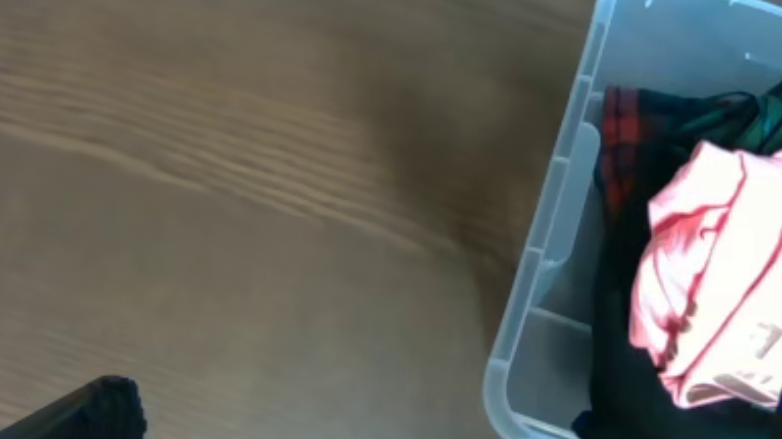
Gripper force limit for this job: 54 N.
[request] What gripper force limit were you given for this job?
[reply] The gripper force limit is 54 N.
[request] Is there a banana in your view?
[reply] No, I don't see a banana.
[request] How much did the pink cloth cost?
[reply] I can't tell from the photo.
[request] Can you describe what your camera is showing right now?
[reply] A clear plastic bin holding pink, dark and plaid fabric sits on a brown wood-grain surface, with a dark gripper tip at the lower left.
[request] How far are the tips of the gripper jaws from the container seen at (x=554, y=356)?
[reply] Around 14.1 in
